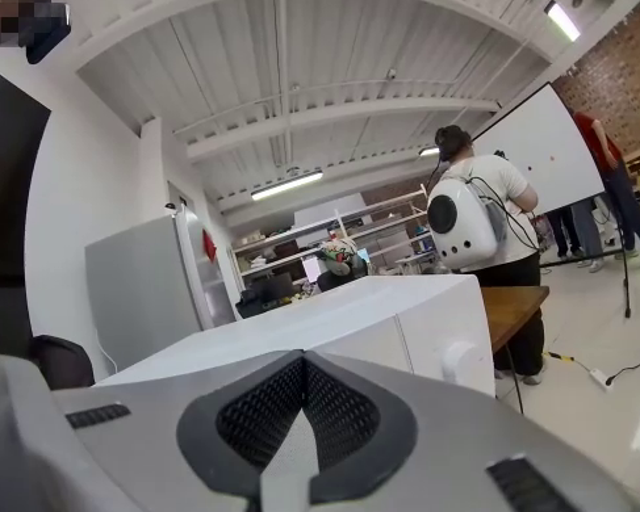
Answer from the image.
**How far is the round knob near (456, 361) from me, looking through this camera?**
About 0.14 metres.

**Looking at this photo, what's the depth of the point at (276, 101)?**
About 1.81 metres.

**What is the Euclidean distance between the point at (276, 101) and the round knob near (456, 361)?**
About 2.52 metres.

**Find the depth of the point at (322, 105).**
About 2.11 metres.

